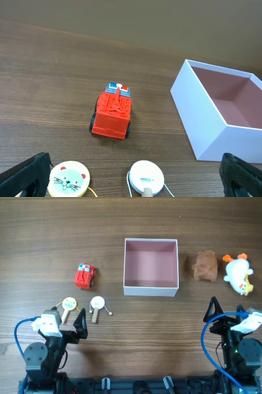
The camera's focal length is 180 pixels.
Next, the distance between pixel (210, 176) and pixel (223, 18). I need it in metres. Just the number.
0.55
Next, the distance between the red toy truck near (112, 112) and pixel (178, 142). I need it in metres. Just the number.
0.15
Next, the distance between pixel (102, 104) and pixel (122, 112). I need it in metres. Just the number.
0.03
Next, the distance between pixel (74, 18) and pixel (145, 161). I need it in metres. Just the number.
0.48
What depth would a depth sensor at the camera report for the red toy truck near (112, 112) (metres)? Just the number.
0.25
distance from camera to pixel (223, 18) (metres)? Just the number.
0.60
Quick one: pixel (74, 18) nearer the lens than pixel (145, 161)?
No.
